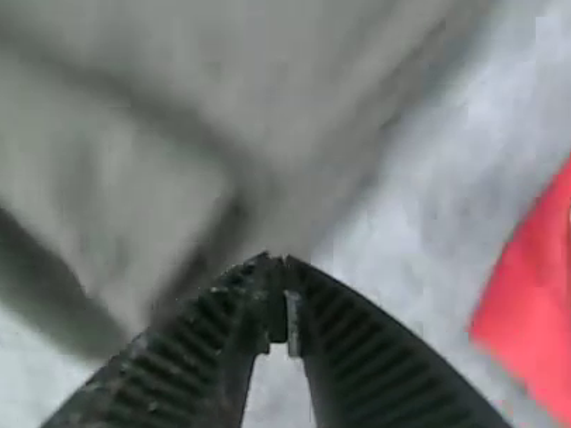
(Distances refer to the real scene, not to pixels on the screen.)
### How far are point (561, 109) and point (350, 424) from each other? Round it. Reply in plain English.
~12 centimetres

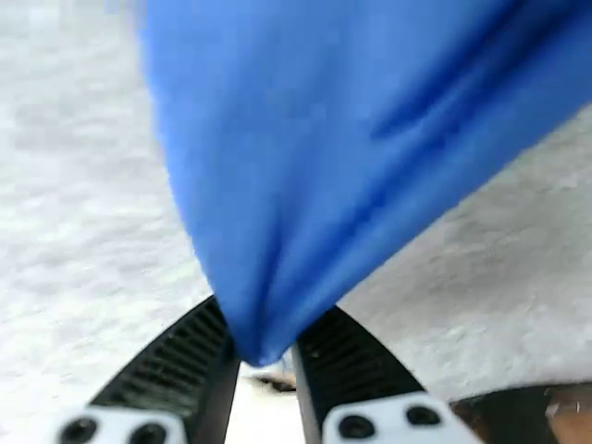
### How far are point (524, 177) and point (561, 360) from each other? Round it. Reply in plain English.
~14 centimetres

